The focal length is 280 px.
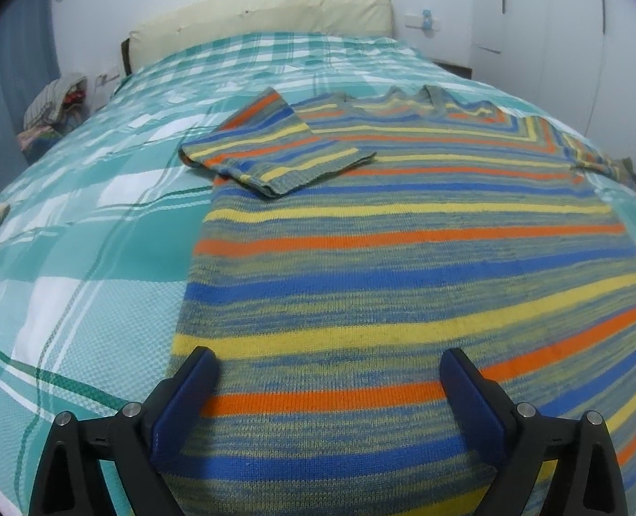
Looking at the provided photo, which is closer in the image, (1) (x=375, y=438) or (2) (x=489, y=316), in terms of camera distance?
(1) (x=375, y=438)

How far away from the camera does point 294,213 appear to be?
0.160m

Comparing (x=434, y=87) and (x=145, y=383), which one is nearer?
(x=145, y=383)

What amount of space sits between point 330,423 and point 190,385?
1.90 inches

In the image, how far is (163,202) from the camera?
0.197 meters

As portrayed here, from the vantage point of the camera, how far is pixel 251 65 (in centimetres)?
99.5

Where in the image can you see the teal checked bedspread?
(71, 261)

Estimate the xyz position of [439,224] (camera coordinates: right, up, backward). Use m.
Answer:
(0.068, 0.019, -0.146)

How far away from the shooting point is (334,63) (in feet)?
2.750

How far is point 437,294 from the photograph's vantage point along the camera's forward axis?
4.47 inches

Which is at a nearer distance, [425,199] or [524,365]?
[524,365]

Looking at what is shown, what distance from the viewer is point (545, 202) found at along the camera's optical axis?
0.530ft

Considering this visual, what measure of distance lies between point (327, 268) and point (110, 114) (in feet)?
4.418

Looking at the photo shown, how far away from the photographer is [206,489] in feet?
0.208

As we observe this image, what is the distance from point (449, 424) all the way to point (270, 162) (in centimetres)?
19.8

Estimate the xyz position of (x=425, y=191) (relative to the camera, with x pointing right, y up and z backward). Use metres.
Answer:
(0.070, 0.044, -0.171)

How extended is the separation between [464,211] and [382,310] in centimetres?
9.3

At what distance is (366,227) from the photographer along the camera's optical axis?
0.148 meters
